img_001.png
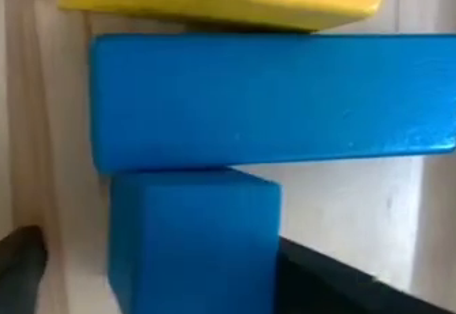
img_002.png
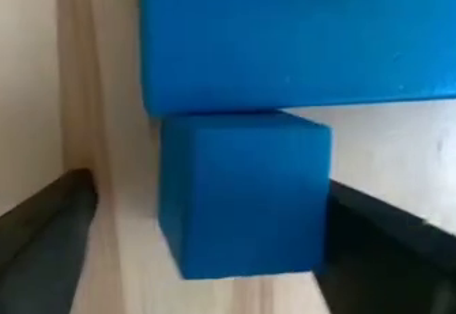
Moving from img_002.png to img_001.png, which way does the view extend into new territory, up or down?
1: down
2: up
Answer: 2
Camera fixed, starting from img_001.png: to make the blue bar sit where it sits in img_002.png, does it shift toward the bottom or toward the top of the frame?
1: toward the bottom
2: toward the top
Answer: 2
